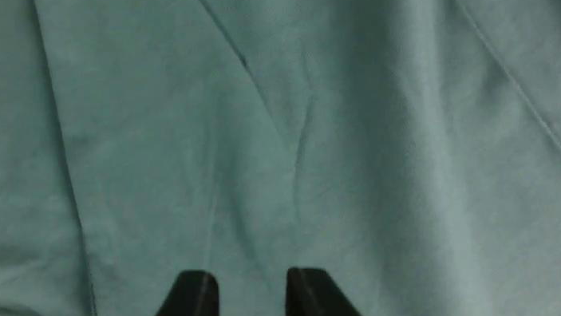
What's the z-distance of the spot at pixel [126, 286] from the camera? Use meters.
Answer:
0.265 m
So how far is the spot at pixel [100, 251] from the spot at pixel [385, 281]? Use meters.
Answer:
0.105 m
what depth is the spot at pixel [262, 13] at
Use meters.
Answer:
0.272 m
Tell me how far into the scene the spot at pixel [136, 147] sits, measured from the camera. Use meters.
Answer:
0.269 m
